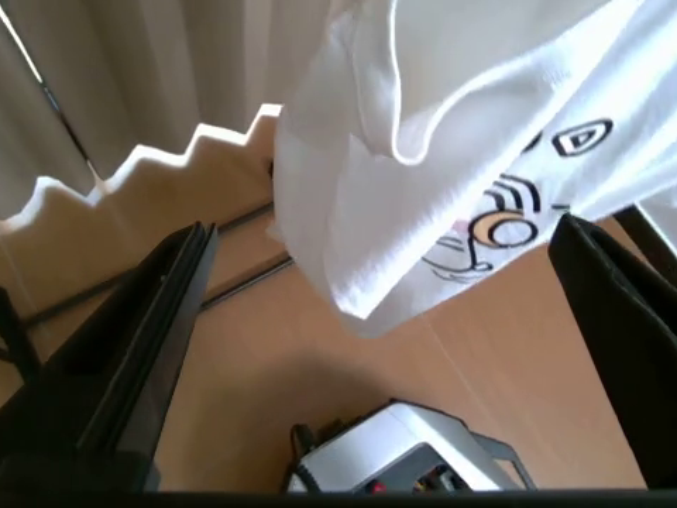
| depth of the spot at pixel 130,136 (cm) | 112.3 |
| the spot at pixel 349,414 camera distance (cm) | 112.6 |
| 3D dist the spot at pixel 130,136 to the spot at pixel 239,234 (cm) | 36.0 |
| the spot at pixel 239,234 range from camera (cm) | 125.8 |
